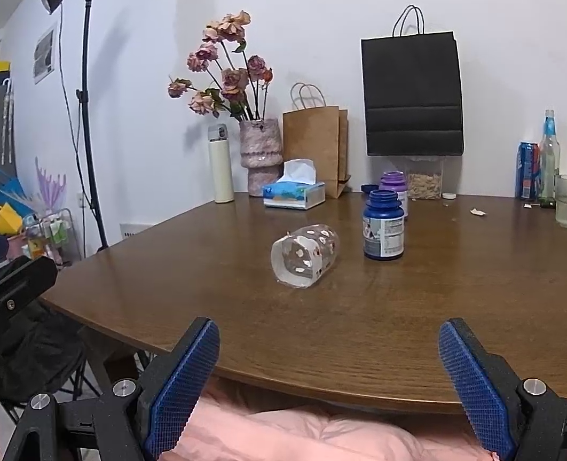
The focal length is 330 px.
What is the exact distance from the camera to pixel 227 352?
30.5 cm

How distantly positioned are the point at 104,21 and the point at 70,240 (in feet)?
4.207

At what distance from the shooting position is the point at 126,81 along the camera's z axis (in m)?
1.264

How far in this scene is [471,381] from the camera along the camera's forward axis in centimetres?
7.5

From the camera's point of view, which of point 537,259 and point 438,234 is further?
point 438,234

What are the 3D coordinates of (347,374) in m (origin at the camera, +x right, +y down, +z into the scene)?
(0.052, 0.123, 0.256)

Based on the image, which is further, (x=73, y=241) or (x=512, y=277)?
(x=73, y=241)

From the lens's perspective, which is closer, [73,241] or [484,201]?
[484,201]

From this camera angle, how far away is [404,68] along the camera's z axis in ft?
2.324

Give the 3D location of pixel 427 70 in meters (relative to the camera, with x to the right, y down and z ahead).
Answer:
(0.342, -0.399, 0.680)

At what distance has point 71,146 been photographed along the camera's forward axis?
1.577 metres

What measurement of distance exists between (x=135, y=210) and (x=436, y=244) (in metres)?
1.356

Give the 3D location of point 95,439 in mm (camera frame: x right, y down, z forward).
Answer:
(-50, 52, 60)

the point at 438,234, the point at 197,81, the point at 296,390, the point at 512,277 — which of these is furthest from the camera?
the point at 197,81

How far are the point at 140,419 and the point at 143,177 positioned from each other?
1457mm

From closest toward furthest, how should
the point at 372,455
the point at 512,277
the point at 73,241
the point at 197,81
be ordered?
the point at 372,455
the point at 512,277
the point at 197,81
the point at 73,241

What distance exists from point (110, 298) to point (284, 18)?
0.944 metres

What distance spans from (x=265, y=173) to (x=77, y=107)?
1306 mm

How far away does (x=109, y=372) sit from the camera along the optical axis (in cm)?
52.8

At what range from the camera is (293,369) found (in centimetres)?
27.2

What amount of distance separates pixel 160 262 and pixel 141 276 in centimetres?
6.1

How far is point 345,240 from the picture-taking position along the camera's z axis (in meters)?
0.577

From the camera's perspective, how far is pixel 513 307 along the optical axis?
298mm
